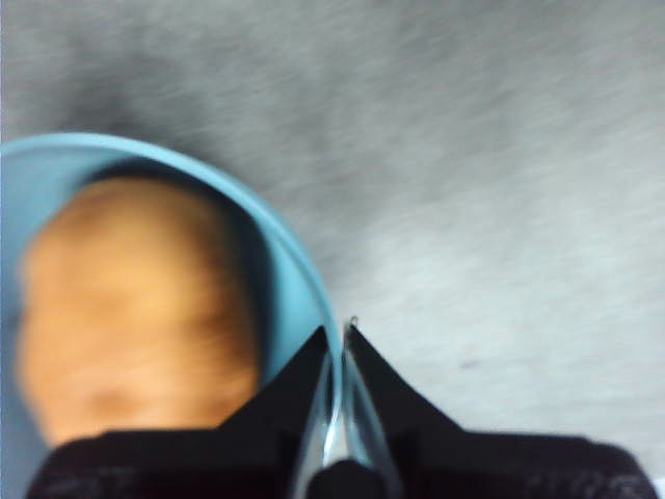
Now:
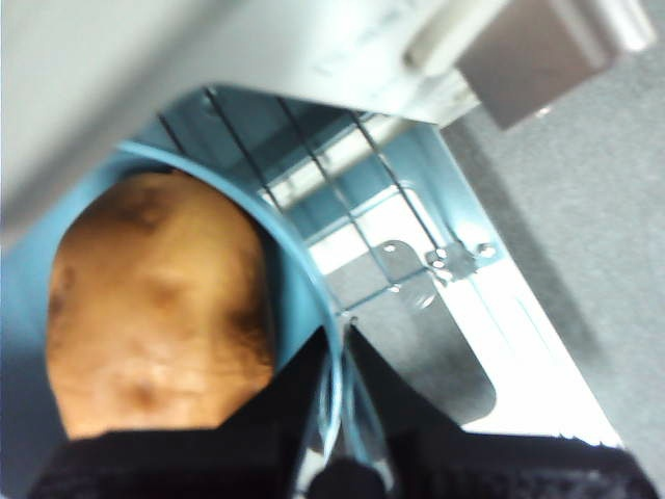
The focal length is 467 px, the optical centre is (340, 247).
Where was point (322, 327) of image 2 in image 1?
on the gripper
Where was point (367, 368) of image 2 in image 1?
on the gripper
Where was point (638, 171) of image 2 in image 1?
out of view
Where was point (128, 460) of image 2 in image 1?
on the gripper
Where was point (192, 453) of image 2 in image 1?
on the gripper
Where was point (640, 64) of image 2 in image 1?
out of view
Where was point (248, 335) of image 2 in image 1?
moved
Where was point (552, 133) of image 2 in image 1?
out of view
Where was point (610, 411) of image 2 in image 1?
out of view
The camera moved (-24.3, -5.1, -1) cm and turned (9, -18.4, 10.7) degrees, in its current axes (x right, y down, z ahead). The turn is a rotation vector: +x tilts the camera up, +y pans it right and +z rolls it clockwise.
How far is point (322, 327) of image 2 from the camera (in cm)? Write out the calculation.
Match in image 1: it moves with the camera, so can't triangulate
Depth ≈ 12.6 cm
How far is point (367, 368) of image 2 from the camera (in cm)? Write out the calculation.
Match in image 1: it moves with the camera, so can't triangulate
Depth ≈ 10.3 cm
